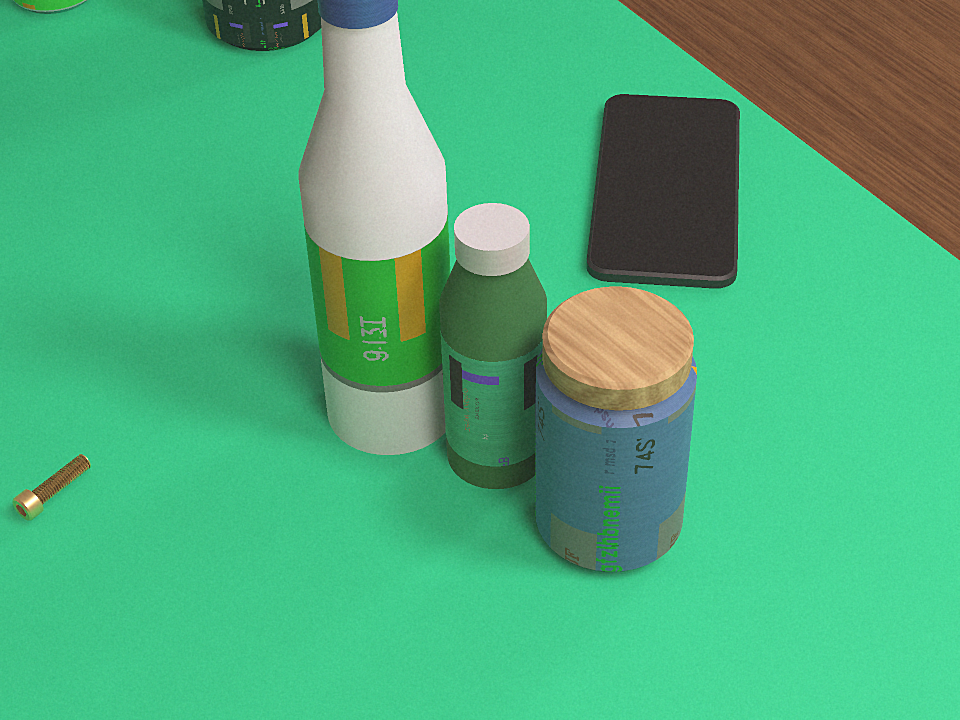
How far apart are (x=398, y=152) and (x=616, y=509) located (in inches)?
6.53

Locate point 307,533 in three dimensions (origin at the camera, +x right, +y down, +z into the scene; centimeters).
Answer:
(-7.5, 7.5, 70.9)

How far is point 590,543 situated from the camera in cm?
67.3

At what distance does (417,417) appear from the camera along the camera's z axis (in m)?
0.730

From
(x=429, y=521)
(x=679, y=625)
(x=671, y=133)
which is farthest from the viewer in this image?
(x=671, y=133)

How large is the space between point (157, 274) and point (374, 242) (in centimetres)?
21.8

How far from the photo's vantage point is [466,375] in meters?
0.681

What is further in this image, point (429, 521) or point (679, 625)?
point (429, 521)

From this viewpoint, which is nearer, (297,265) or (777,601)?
(777,601)

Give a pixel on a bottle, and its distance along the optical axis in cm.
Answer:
[375, 237], 65.4 cm

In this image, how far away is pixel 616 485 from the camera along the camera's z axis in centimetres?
64.6

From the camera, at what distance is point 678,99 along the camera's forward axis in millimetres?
923

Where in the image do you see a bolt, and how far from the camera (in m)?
(49, 488), 0.720 m

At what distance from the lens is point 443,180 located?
2.177 ft

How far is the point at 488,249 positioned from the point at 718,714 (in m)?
0.202

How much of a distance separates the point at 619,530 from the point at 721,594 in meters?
0.054

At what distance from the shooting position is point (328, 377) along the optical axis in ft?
2.387

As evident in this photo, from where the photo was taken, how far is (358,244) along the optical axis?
0.657 m

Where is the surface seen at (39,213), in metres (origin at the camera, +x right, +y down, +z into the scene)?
(-0.235, -0.078, 0.874)
